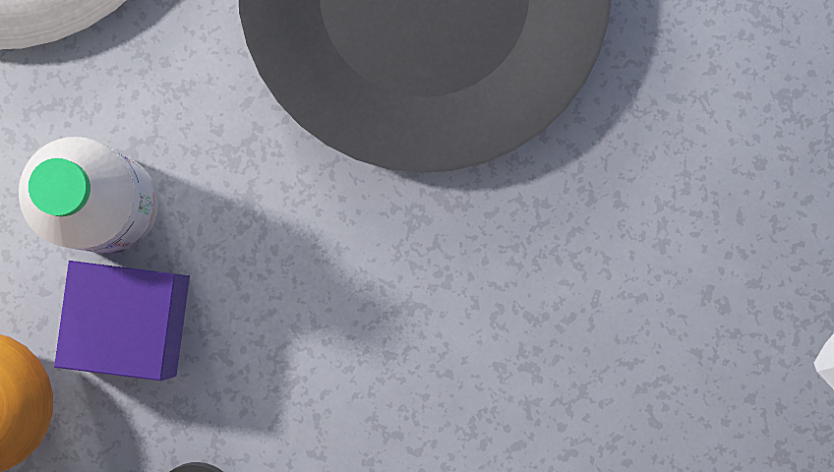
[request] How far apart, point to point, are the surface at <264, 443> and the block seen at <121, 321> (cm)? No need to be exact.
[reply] About 12 cm.
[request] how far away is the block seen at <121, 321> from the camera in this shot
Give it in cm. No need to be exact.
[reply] About 93 cm.
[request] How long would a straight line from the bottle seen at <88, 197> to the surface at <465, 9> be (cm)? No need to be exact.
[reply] About 27 cm.
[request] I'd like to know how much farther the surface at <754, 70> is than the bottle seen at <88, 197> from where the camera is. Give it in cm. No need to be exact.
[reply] About 14 cm.
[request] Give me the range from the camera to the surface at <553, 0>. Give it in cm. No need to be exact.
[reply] About 99 cm.
